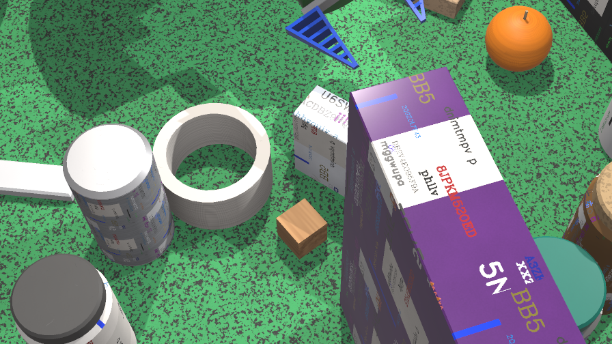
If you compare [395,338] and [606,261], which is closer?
[395,338]

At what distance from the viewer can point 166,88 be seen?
820mm

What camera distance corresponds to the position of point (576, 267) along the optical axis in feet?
1.923

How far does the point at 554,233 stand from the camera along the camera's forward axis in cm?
73.5

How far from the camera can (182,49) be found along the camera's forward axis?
844 mm

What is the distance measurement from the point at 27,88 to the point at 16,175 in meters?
0.105

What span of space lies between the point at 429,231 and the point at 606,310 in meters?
0.331

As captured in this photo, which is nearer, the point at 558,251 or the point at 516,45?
the point at 558,251

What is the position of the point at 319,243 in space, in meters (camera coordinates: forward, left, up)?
(0.730, -0.011, -0.060)

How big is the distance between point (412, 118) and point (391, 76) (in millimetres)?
380

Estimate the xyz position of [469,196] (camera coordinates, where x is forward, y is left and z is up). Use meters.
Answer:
(0.425, -0.080, -0.012)

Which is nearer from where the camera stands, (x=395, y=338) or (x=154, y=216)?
(x=395, y=338)

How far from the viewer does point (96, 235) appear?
2.258 ft

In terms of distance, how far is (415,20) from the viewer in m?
0.858

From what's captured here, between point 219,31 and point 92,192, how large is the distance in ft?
0.938

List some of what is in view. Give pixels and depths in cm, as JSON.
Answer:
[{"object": "block", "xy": [302, 228], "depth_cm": 70.7}, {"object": "can", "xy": [120, 193], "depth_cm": 62.4}, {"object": "jar", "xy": [67, 304], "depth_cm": 57.9}]

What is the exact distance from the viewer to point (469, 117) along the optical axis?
0.448 meters

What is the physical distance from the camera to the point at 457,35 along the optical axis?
0.848 metres
